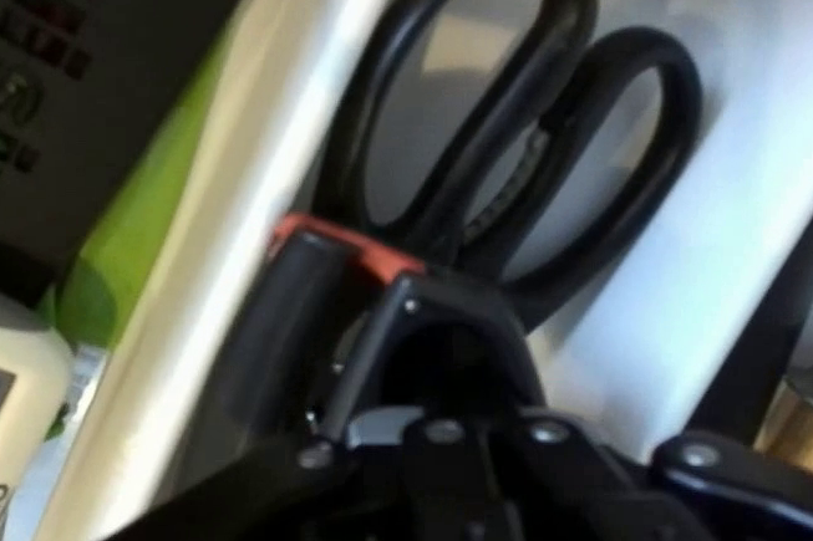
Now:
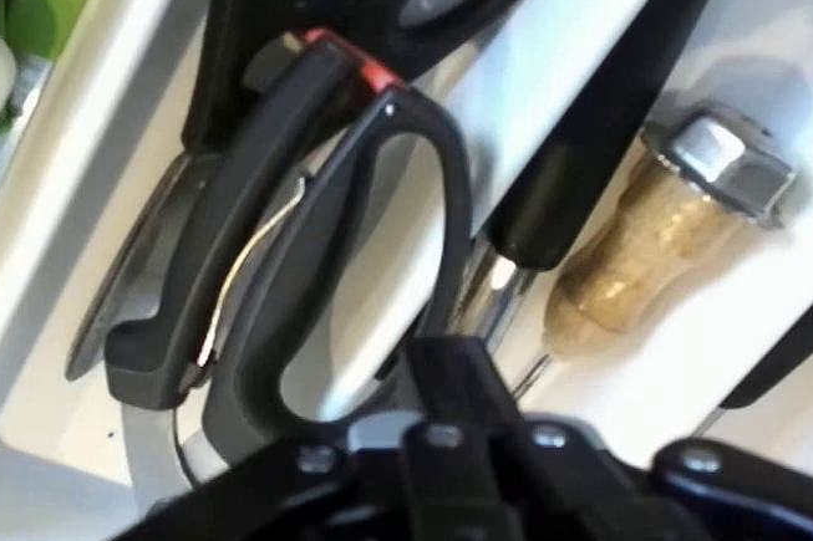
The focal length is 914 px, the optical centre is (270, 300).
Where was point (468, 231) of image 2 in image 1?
hidden
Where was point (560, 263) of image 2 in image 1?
hidden
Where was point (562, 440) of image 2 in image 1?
on the gripper
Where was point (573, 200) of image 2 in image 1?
hidden
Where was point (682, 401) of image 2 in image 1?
out of view
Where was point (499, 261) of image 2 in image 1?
hidden
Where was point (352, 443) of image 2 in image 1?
on the gripper
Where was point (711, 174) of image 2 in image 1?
out of view
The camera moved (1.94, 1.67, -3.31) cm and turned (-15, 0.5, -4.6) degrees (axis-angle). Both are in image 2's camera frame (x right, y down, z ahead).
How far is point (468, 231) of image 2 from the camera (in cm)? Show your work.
Match in image 1: hidden, so can't triangulate
Depth by eye ≈ 21.7 cm
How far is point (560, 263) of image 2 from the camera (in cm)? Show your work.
Match in image 1: hidden, so can't triangulate
Depth by eye ≈ 26.4 cm
